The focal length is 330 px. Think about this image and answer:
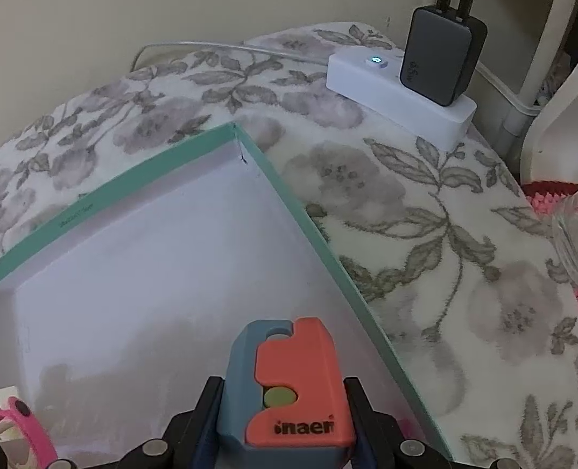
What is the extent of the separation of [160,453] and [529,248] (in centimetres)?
22.7

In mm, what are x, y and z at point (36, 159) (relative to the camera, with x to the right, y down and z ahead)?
(-247, -90, 256)

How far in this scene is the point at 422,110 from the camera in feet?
0.70

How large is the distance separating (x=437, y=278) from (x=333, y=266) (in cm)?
6.6

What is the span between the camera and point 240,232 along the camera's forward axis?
0.610 feet

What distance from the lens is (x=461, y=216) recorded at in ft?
0.62

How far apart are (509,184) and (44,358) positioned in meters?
0.34

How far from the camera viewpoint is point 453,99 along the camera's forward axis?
0.20 meters

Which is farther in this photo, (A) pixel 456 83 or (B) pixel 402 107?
(B) pixel 402 107

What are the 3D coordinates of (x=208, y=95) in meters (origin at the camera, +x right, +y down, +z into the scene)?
(-0.068, -0.124, 0.267)

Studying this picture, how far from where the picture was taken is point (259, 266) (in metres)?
0.17

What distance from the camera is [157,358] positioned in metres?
0.15

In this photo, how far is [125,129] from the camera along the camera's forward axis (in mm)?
254

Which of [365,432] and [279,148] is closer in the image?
[365,432]

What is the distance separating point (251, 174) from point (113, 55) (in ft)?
0.92

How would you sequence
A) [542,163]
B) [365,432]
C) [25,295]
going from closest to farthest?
[365,432] → [25,295] → [542,163]

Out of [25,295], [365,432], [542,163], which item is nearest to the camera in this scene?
[365,432]

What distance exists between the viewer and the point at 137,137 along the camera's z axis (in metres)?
0.24

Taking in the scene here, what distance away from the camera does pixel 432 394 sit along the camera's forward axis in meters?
0.14

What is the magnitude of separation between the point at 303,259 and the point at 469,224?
0.11 m

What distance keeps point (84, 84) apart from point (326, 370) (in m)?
0.42

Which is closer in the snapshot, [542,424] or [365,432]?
[365,432]

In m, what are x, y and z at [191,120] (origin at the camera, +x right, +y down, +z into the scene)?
(-0.076, -0.095, 0.249)
